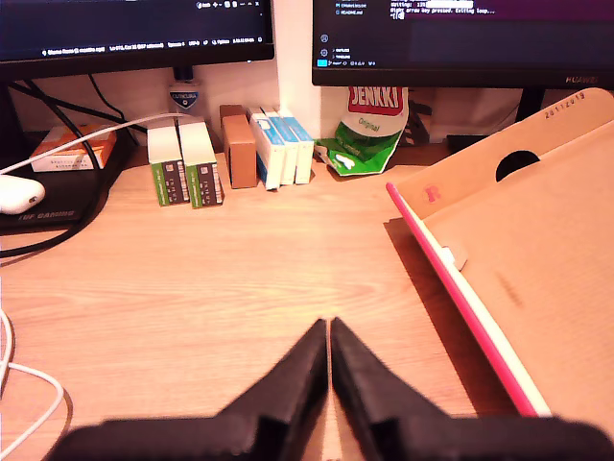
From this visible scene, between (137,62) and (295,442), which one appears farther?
(137,62)

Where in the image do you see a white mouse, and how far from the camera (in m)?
(18,195), 0.402 m

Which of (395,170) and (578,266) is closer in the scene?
(578,266)

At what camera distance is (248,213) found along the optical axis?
44.4cm

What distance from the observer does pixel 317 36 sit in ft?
1.450

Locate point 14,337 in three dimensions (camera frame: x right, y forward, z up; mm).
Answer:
(-207, 297, -67)

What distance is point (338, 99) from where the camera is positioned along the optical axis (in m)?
0.573

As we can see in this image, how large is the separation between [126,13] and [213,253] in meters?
0.250

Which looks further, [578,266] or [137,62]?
[137,62]

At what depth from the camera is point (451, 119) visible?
24.01 inches

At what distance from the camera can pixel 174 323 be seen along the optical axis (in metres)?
0.310

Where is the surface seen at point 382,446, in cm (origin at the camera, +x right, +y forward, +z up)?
(1.0, 6.6, -3.1)

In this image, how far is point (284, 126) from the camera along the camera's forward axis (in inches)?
20.55

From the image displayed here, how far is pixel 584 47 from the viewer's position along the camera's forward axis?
43.4cm

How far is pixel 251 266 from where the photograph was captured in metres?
0.367

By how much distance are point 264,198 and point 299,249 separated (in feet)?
0.355

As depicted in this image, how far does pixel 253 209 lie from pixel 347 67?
17.8 cm

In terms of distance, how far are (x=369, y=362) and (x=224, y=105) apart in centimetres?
54.0
